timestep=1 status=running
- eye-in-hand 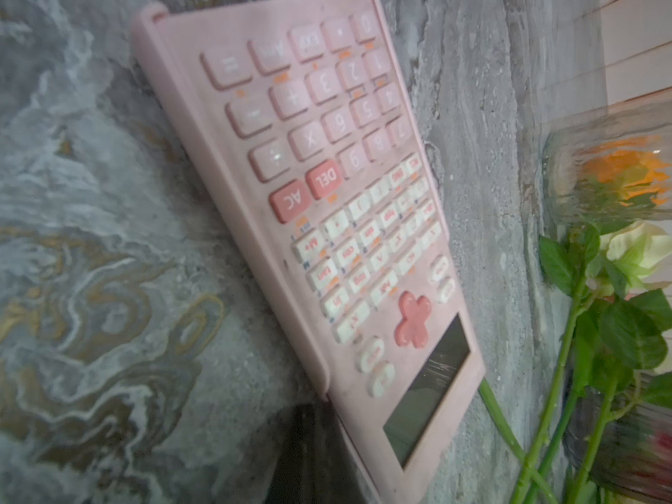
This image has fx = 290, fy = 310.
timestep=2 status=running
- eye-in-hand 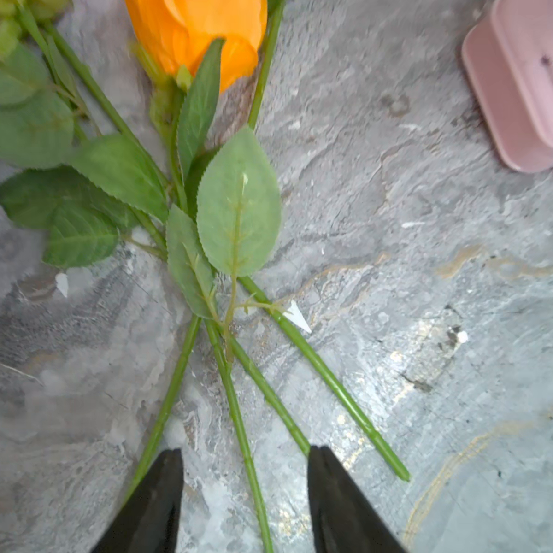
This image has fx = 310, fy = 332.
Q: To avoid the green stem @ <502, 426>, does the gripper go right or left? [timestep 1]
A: left
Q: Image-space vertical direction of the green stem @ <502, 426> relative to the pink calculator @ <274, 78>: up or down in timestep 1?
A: down
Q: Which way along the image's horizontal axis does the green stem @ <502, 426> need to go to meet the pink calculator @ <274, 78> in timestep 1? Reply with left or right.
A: left
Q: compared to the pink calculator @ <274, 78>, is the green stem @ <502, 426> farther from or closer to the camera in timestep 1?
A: farther
